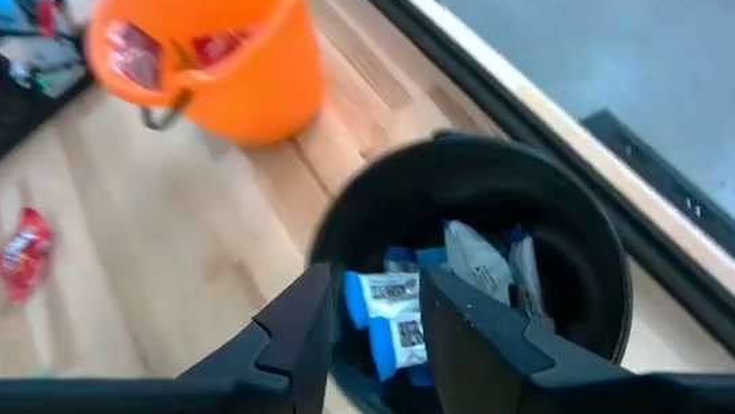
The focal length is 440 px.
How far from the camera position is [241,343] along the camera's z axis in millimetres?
66

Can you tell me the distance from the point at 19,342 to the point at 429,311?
47.4 cm

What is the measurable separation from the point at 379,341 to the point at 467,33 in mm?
266

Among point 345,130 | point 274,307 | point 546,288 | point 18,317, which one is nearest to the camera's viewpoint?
point 274,307

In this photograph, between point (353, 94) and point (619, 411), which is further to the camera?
point (353, 94)

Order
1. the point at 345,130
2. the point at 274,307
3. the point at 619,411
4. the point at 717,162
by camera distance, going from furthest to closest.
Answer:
the point at 717,162 > the point at 345,130 > the point at 274,307 > the point at 619,411

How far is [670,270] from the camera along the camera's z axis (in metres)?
0.278

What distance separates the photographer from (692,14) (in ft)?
3.950

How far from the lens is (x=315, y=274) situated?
0.097 metres

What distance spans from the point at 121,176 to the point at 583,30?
1.273 meters

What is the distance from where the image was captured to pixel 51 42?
502 mm

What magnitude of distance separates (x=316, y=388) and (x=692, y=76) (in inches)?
54.85

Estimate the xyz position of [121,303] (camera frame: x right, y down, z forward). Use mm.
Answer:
(-223, 87, 387)

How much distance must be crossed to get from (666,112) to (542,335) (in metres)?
1.299

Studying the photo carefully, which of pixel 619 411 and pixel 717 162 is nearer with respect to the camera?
pixel 619 411

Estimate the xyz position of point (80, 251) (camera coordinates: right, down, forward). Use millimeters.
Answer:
(-282, 43, 419)

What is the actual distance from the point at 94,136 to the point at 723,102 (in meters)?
1.328

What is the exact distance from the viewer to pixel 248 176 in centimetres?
39.6

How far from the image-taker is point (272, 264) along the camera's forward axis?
0.360 m

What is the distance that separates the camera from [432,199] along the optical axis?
0.276 meters

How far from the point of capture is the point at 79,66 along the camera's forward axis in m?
0.484

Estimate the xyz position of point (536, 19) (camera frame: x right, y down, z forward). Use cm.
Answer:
(49.1, -54.4, 131.8)
